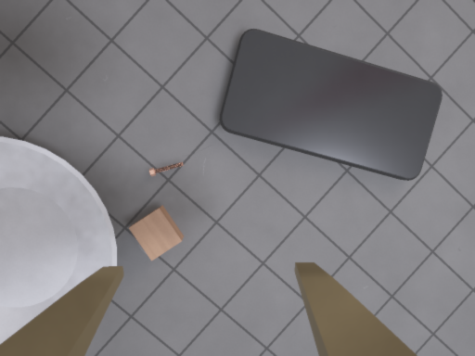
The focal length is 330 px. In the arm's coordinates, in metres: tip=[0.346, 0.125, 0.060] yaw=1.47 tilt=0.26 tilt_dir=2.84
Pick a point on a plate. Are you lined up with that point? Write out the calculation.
Plate: at (45, 232)
Spot straight below the gripper: (212, 220)
Gap right in the image ≈ -0.108 m
Gap up in the image ≈ -0.005 m
Image right, in the arm's axes = (cos(yaw), sin(yaw)) = (cos(1.47), sin(1.47)) = (0.101, 0.995)
Image up, in the arm's axes = (-sin(yaw), cos(yaw)) = (-0.995, 0.101)
Move = gap right × image right + gap up × image up = -0.108 × (0.101, 0.995) + (-0.005) × (-0.995, 0.101) = (-0.006, -0.108) m
Target = tip + move = (0.346, 0.125) + (-0.006, -0.108) = (0.340, 0.017) m
Length of the move = √((-0.006)² + (-0.108)²) = 0.108 m
Lined up (within 0.02 m)? 0.108 ≥ 0.02, so no
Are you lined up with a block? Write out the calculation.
Block: at (157, 233)
Spot straight below the gripper: (212, 220)
Gap right in the image ≈ -0.035 m
Gap up in the image ≈ -0.006 m
Image right, in the arm's axes = (cos(yaw), sin(yaw)) = (cos(1.47), sin(1.47)) = (0.101, 0.995)
Image up, in the arm's axes = (-sin(yaw), cos(yaw)) = (-0.995, 0.101)
Move = gap right × image right + gap up × image up = -0.035 × (0.101, 0.995) + (-0.006) × (-0.995, 0.101) = (0.002, -0.035) m
Target = tip + move = (0.346, 0.125) + (0.002, -0.035) = (0.348, 0.090) m
Length of the move = √(0.002² + (-0.035)²) = 0.035 m
Lined up (within 0.02 m)? 0.035 ≥ 0.02, so no
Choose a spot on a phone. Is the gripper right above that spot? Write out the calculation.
Phone: at (329, 106)
Spot straight below the gripper: (212, 220)
Gap right in the image ≈ 0.079 m
Gap up in the image ≈ 0.075 m
Image right, in the arm's axes = (cos(yaw), sin(yaw)) = (cos(1.47), sin(1.47)) = (0.101, 0.995)
Image up, in the arm's axes = (-sin(yaw), cos(yaw)) = (-0.995, 0.101)
Move = gap right × image right + gap up × image up = 0.079 × (0.101, 0.995) + 0.075 × (-0.995, 0.101) = (-0.067, 0.086) m
Target = tip + move = (0.346, 0.125) + (-0.067, 0.086) = (0.279, 0.211) m
Length of the move = √((-0.067)² + 0.086²) = 0.109 m
Lined up (within 0.02 m)? 0.109 ≥ 0.02, so no
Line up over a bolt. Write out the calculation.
Bolt: at (164, 169)
Spot straight below the gripper: (212, 220)
Gap right in the image ≈ -0.031 m
Gap up in the image ≈ 0.035 m
Image right, in the arm's axes = (cos(yaw), sin(yaw)) = (cos(1.47), sin(1.47)) = (0.101, 0.995)
Image up, in the arm's axes = (-sin(yaw), cos(yaw)) = (-0.995, 0.101)
Move = gap right × image right + gap up × image up = -0.031 × (0.101, 0.995) + 0.035 × (-0.995, 0.101) = (-0.038, -0.027) m
Target = tip + move = (0.346, 0.125) + (-0.038, -0.027) = (0.308, 0.098) m
Length of the move = √((-0.038)² + (-0.027)²) = 0.047 m
Lined up to begin with (within 0.02 m)? 0.047 ≥ 0.02, so no
